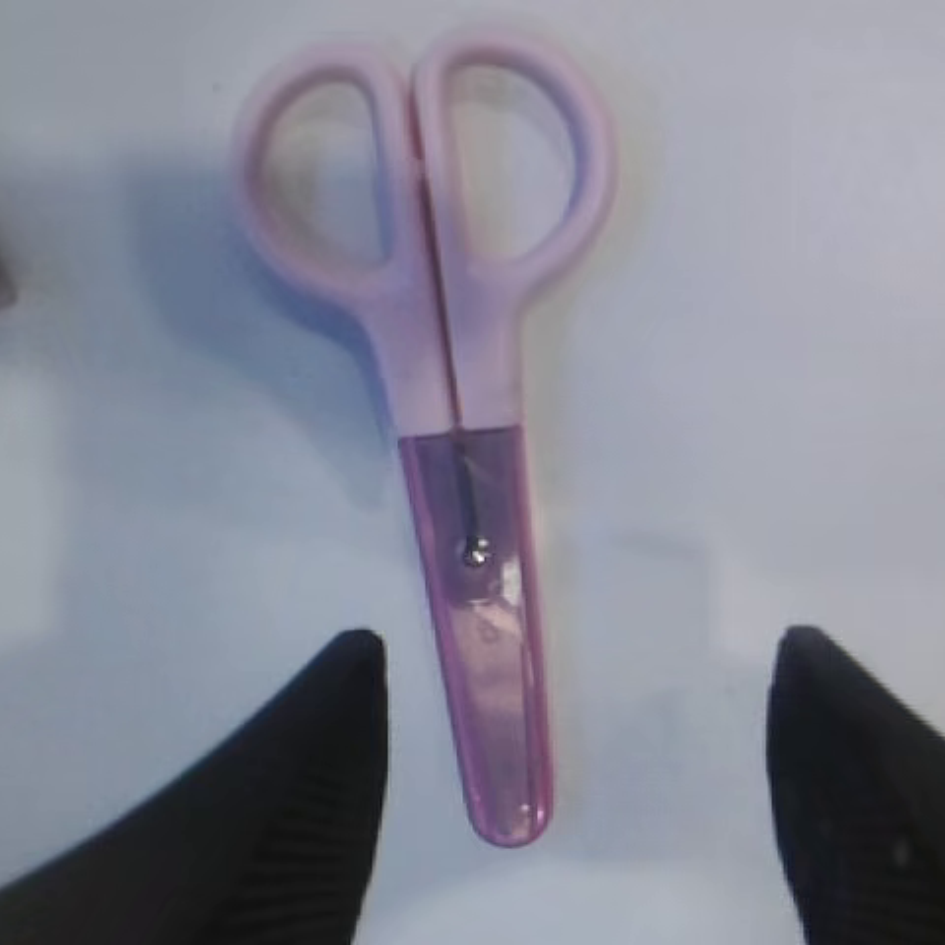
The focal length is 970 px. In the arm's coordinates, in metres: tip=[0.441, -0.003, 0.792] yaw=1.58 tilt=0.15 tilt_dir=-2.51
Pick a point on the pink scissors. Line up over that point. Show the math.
Pink scissors: at (445, 394)
Where the gripper would land: (593, 593)
Gap right in the image ≈ -0.023 m
Gap up in the image ≈ 0.031 m
Image right, in the arm's axes = (cos(yaw), sin(yaw)) = (cos(1.58), sin(1.58)) = (-0.009, 1.000)
Image up, in the arm's axes = (-sin(yaw), cos(yaw)) = (-1.000, -0.009)
Move = gap right · image right + gap up · image up = -0.023 · (-0.009, 1.000) + 0.031 · (-1.000, -0.009) = (-0.031, -0.023) m
Goal = tip + move = (0.441, -0.003) + (-0.031, -0.023) = (0.410, -0.026) m
Length of the move = √((-0.031)² + (-0.023)²) = 0.039 m
Lined up before the move (within 0.02 m)? 0.039 ≥ 0.02, so no
